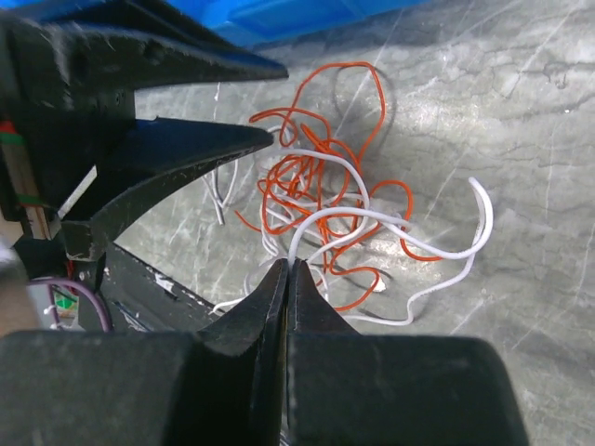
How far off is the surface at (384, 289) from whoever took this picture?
Roughly 0.219m.
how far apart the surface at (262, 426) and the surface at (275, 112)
Best guess: 0.223m.
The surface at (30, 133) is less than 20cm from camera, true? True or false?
True.
